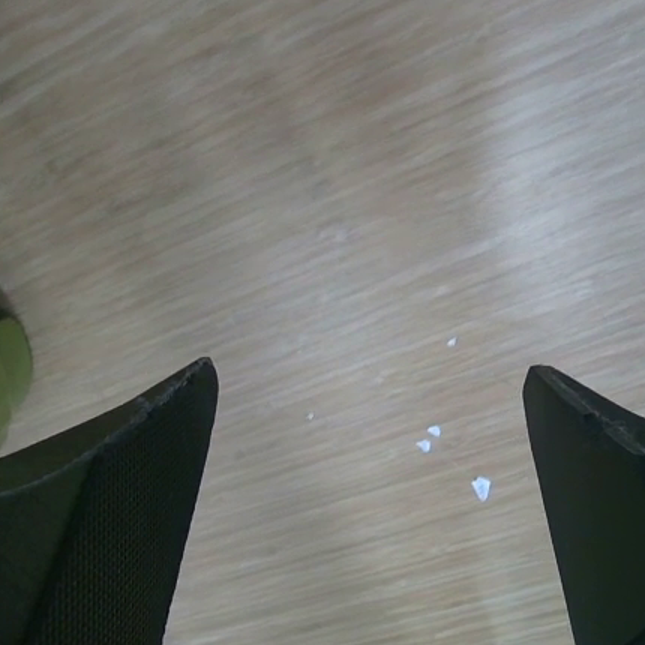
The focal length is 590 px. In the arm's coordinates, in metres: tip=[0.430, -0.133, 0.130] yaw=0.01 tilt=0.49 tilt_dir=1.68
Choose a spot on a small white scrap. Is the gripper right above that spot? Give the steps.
Small white scrap: at (482, 485)
Where the gripper would land: (390, 241)
Error right in the image ≈ 0.049 m
Error up in the image ≈ -0.135 m
Image right, in the arm's axes = (cos(yaw), sin(yaw)) = (cos(0.01), sin(0.01)) = (1.000, 0.010)
Image up, in the arm's axes = (-sin(yaw), cos(yaw)) = (-0.010, 1.000)
Move = error right × image right + error up × image up = 0.049 × (1.000, 0.010) + (-0.135) × (-0.010, 1.000) = (0.050, -0.135) m
New position = tip + move = (0.430, -0.133) + (0.050, -0.135) = (0.480, -0.268) m
Distance to move = √(0.050² + (-0.135)²) = 0.144 m
Lined up (within 0.02 m)? 0.144 ≥ 0.02, so no
